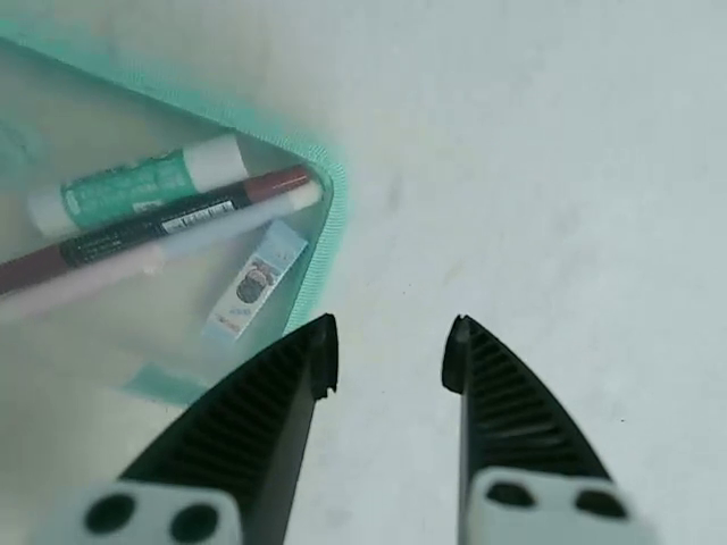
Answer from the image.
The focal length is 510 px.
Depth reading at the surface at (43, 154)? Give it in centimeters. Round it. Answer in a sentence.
The distance from the camera to the surface at (43, 154) is 24 centimetres.
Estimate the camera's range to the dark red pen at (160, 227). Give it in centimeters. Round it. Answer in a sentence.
As far as I can tell, the dark red pen at (160, 227) is 24 centimetres from the camera.
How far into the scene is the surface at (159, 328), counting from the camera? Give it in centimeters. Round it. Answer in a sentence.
From where the picture was taken, the surface at (159, 328) is about 25 centimetres away.
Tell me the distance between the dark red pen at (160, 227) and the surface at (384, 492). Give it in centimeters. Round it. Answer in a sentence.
Taking depth into account, the dark red pen at (160, 227) and the surface at (384, 492) are 17 centimetres apart.
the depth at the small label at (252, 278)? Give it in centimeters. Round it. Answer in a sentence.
The small label at (252, 278) appears at a camera distance of 25 centimetres.
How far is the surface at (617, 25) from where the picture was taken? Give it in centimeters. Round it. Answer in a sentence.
Relative to the camera, the surface at (617, 25) sits at a depth of 24 centimetres.
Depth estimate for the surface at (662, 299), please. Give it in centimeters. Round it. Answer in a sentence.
From the viewpoint of this photo, the surface at (662, 299) is 27 centimetres away.
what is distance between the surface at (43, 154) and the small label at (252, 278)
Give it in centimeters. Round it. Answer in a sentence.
The estimated distance from the small label at (252, 278) to the surface at (43, 154) is 11 centimetres.
